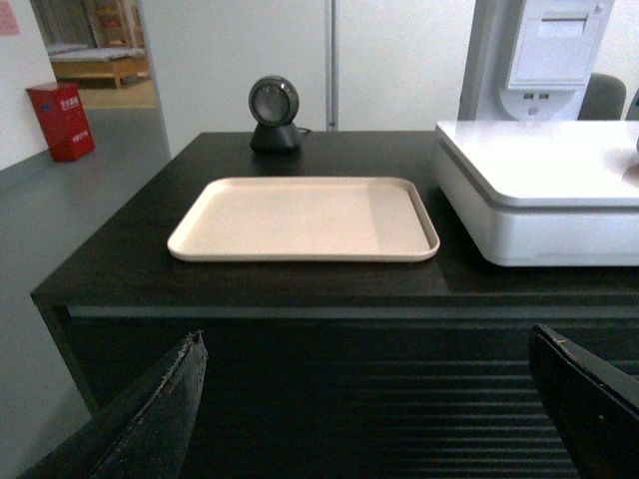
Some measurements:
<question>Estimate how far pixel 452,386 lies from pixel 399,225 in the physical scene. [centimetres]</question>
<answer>roughly 19.4cm</answer>
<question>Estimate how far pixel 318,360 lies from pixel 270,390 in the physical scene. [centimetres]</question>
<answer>roughly 6.7cm</answer>
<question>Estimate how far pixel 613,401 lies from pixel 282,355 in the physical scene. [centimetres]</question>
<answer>roughly 35.9cm</answer>
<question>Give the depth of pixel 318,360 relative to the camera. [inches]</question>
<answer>It's 16.0in away.</answer>
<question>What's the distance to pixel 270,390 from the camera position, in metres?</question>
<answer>0.427m or so.</answer>
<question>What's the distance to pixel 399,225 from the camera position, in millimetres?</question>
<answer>494mm or so.</answer>
